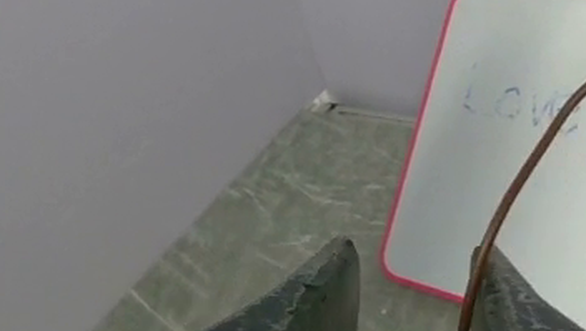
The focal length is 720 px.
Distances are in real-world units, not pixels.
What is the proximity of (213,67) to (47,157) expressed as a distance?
215 millimetres

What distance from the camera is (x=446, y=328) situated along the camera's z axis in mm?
624

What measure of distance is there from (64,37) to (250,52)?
243mm

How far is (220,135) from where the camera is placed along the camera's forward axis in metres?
0.86

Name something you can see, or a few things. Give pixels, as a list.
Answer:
- brown strand (550, 138)

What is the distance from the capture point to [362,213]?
2.543 ft

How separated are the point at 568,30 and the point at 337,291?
1.833 feet

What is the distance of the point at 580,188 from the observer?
56.7cm

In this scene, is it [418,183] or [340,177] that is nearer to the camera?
[418,183]

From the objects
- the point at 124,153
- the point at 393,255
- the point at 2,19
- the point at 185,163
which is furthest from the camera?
the point at 185,163

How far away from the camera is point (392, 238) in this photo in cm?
68.4

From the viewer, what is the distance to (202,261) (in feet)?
2.59

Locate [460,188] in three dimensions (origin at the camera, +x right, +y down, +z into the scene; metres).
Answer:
(0.154, 0.021, 0.646)

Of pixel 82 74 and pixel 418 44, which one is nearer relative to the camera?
pixel 82 74

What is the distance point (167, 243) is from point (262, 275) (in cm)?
12.8

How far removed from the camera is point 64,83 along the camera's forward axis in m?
0.69

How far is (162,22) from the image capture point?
2.502 ft

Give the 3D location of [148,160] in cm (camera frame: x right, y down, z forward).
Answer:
(-14.2, -0.5, 78.2)
